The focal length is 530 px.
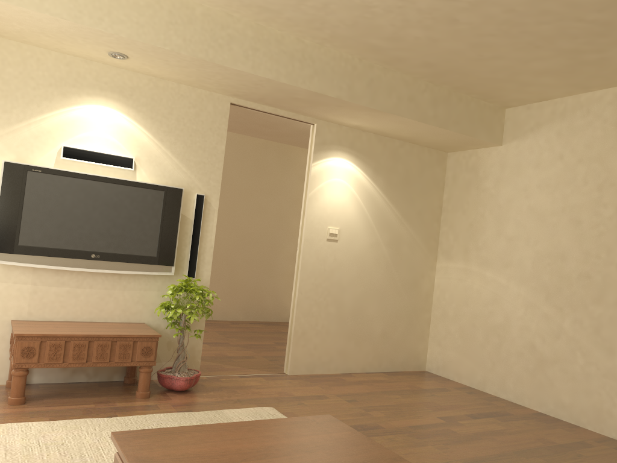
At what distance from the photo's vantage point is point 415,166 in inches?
241

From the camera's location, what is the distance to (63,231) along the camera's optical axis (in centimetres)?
415

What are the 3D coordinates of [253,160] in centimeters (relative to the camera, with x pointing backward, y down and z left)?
(-863, -114, 89)

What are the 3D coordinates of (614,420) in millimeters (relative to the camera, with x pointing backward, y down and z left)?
(-4424, 1564, -2532)

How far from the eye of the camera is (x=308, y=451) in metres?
2.14

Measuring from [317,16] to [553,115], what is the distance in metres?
2.69

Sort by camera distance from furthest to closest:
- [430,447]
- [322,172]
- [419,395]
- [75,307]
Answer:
[322,172]
[419,395]
[75,307]
[430,447]

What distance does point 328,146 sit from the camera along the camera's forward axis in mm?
5517

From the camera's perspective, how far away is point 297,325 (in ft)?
17.7

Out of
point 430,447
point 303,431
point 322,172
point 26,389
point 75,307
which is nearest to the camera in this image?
point 303,431

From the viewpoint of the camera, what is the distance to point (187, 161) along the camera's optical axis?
4.75 meters

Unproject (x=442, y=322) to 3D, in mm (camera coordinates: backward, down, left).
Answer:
(-6168, 1047, -1548)

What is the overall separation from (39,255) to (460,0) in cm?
353

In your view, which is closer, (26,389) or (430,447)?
(430,447)

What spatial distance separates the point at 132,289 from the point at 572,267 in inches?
155

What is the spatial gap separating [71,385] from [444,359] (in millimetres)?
3898

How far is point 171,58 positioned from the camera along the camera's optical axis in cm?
405

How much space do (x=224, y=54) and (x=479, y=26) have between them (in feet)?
6.18

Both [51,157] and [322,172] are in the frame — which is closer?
[51,157]

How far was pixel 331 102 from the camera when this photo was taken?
4777 millimetres

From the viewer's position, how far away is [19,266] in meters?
4.10

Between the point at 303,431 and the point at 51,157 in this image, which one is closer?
the point at 303,431

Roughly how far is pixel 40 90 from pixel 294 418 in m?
3.25
